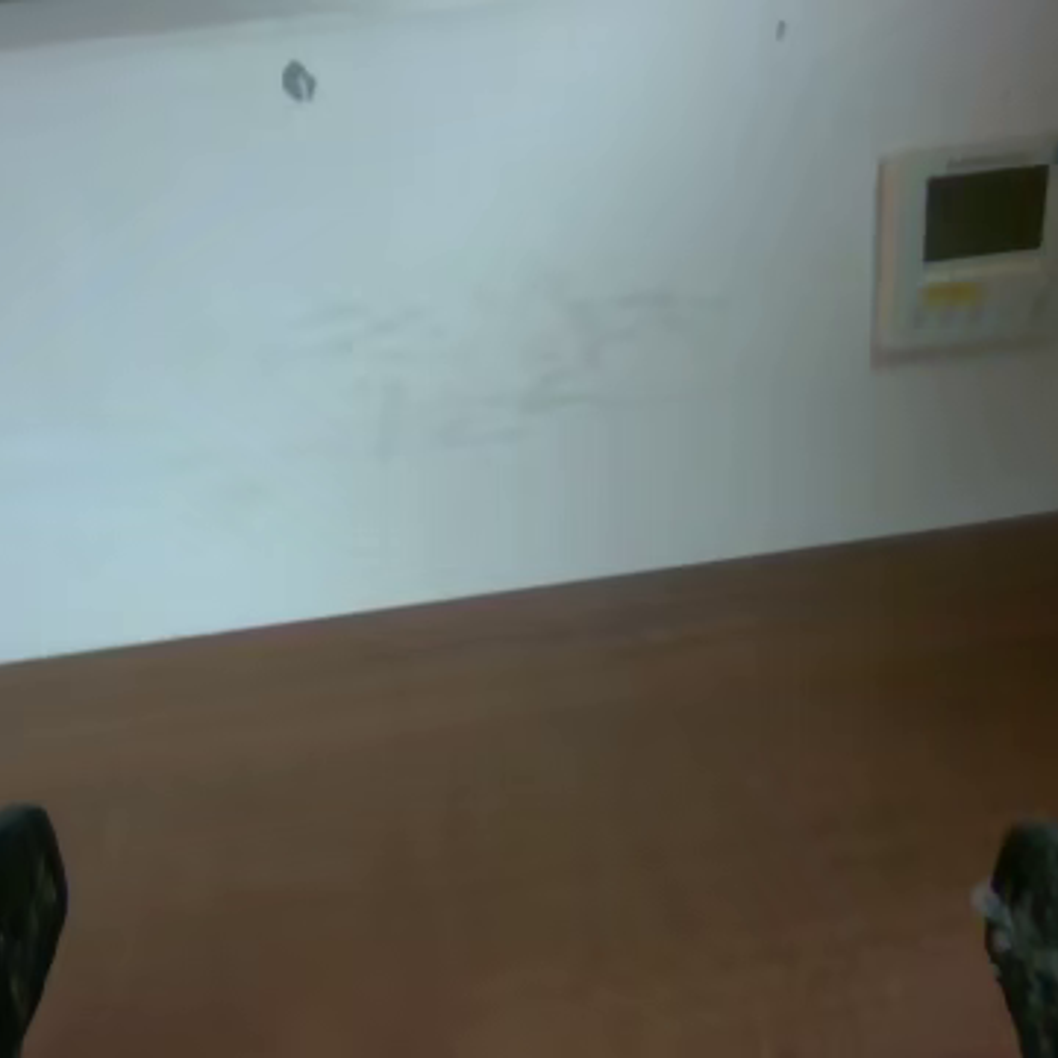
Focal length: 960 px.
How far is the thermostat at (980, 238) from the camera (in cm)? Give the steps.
True size ≈ 12.4 cm
Edge pixels: (980, 148), (980, 342)
Apparent size = 342 - 148 = 194 px
Distance from the camera = focal length × true size / apparent size = 960 × 12.4 / 194 = 61.4 cm
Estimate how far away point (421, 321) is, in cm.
58.9
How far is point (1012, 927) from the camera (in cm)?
9.1
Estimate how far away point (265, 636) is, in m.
0.645
